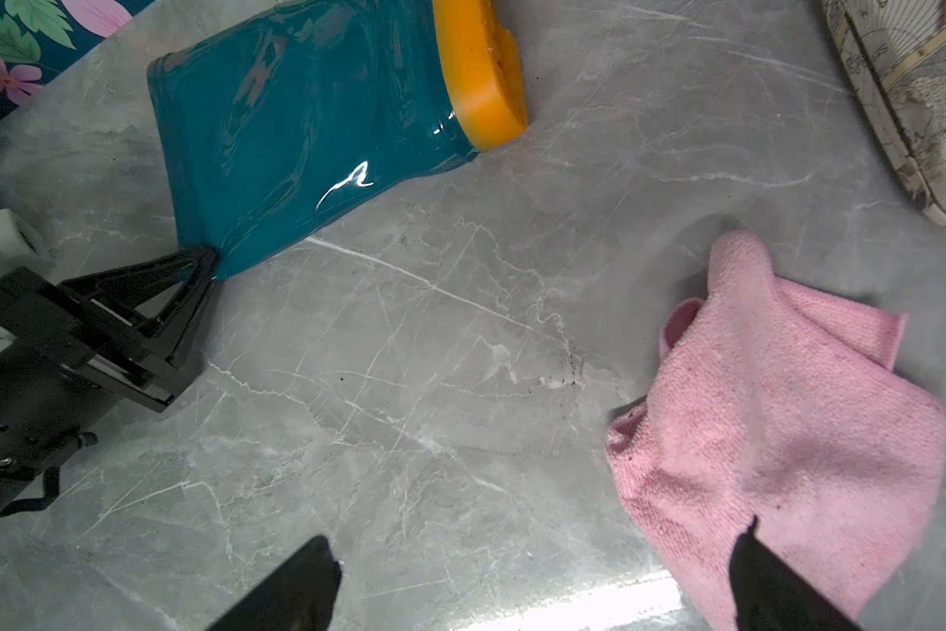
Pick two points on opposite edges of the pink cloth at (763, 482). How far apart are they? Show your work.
Actual size ≈ 16.9 cm
Edge pixels: (696, 607), (860, 305)
Size in pixels = √((860 − 696)² + (607 − 305)²) = 344 px
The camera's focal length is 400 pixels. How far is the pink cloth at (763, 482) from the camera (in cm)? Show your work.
Depth = focal length × actual size / size in pixels = 400 × 16.9 / 344 = 19.7 cm
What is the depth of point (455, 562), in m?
0.256
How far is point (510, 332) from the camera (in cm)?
25.6
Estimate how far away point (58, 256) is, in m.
0.369
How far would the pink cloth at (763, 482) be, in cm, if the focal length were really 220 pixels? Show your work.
Depth = focal length × actual size / size in pixels = 220 × 16.9 / 344 = 10.8 cm
